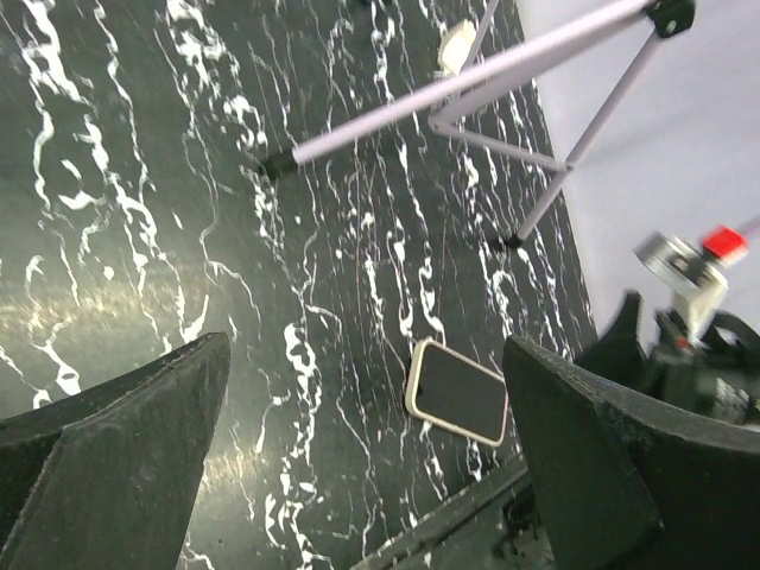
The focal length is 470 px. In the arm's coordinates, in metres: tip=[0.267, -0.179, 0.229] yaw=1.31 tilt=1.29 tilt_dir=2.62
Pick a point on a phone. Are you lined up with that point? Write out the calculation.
Phone: pixel (455, 392)
Spot straight below the gripper: (148, 391)
Gap right in the picture ≈ 0.300 m
Gap up in the picture ≈ 0.020 m
Picture right, in the arm's axes = (cos(yaw), sin(yaw)) = (cos(1.31), sin(1.31)) = (0.258, 0.966)
Picture up, in the arm's axes = (-sin(yaw), cos(yaw)) = (-0.966, 0.258)
Move = gap right × picture right + gap up × picture up = 0.300 × (0.258, 0.966) + 0.020 × (-0.966, 0.258) = (0.058, 0.295) m
New position = tip + move = (0.267, -0.179) + (0.058, 0.295) = (0.325, 0.116) m
Length of the move = √(0.058² + 0.295²) = 0.301 m
Lined up (within 0.02 m)? 0.301 ≥ 0.02, so no
